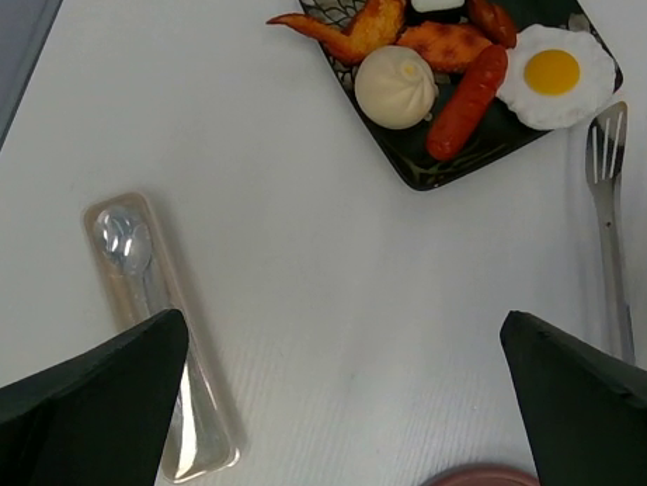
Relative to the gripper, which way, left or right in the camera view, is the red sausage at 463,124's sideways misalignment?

Right.

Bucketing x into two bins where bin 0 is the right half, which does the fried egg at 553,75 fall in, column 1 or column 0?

Column 0.

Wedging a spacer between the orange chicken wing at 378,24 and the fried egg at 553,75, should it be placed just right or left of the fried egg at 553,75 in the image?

Left.

